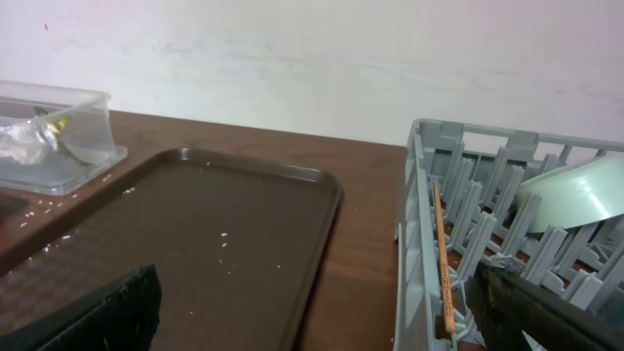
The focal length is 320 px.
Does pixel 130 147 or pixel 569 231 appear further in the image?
pixel 130 147

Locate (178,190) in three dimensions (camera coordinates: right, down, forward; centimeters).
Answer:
(-18.1, 2.3, 43.8)

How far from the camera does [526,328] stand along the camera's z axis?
0.068 meters

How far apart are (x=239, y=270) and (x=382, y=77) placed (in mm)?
412

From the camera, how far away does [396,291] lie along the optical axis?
0.311 m

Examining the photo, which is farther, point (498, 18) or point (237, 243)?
point (498, 18)

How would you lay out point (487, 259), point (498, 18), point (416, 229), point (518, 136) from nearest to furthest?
point (416, 229)
point (487, 259)
point (518, 136)
point (498, 18)

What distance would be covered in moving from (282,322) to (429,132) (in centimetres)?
32.5

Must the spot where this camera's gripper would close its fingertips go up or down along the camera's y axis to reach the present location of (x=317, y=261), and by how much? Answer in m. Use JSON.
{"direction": "down", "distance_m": 0.057}

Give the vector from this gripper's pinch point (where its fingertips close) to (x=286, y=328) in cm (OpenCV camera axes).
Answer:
(-1.9, 9.7, 17.4)

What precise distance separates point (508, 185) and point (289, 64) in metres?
0.409

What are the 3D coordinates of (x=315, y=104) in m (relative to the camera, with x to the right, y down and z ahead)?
(0.012, -0.133, 0.608)

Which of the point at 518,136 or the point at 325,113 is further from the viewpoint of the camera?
the point at 325,113

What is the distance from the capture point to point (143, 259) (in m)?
0.326

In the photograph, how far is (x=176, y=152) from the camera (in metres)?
0.516

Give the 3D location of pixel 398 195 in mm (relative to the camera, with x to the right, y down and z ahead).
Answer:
(119, 29, 424)

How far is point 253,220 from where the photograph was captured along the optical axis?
39.0 centimetres

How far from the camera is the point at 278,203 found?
426mm

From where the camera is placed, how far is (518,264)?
0.331 metres

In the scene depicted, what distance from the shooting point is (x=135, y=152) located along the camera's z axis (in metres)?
0.538

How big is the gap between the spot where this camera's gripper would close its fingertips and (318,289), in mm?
228

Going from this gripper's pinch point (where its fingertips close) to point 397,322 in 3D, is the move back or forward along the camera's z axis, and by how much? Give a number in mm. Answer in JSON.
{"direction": "forward", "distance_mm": 145}

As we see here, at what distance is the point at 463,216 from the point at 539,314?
286 mm

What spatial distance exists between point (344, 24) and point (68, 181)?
1.575 feet

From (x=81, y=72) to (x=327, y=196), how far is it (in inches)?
24.85

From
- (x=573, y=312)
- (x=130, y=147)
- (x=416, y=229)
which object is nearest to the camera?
(x=573, y=312)

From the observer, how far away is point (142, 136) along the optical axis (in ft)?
1.953
